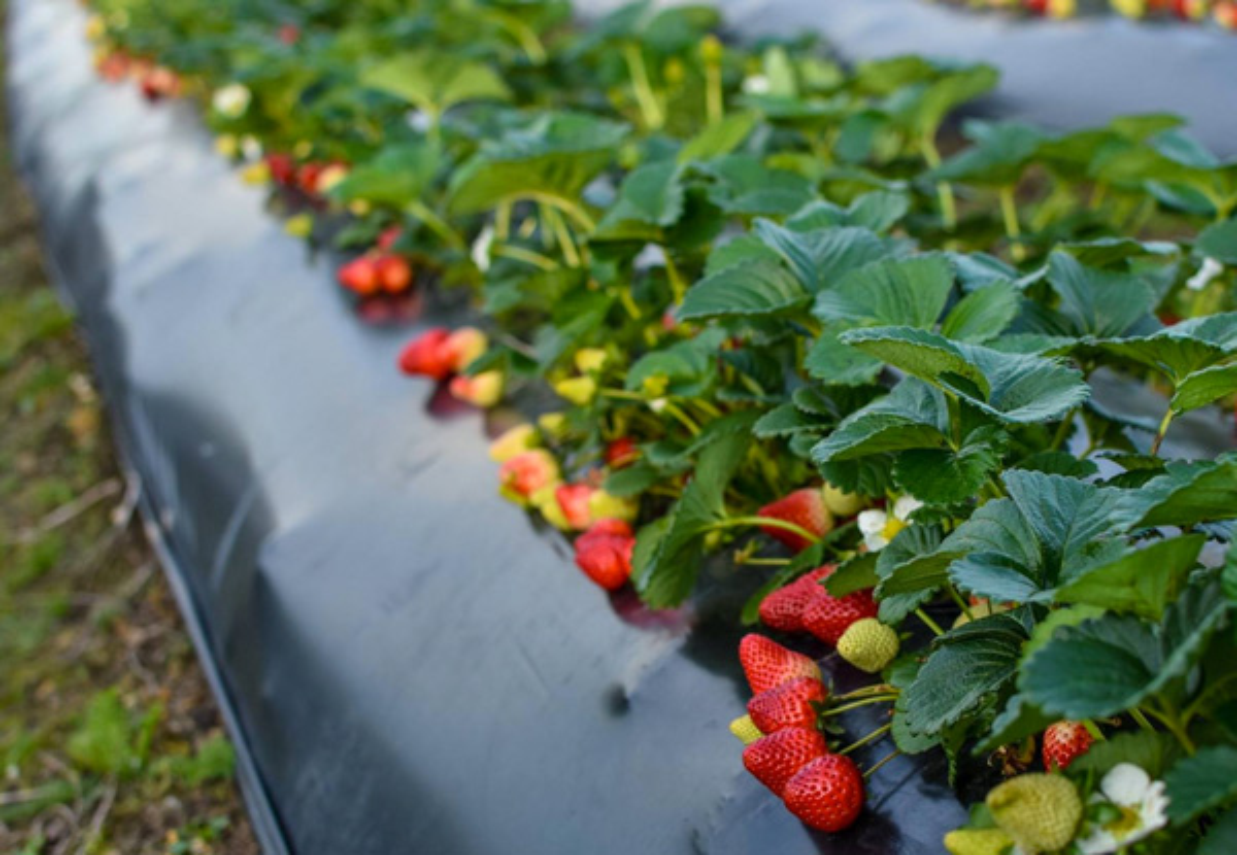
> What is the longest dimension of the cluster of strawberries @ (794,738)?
9.1 centimeters.
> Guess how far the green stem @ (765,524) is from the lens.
96.1 centimeters.
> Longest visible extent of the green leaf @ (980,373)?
9.8 centimeters.
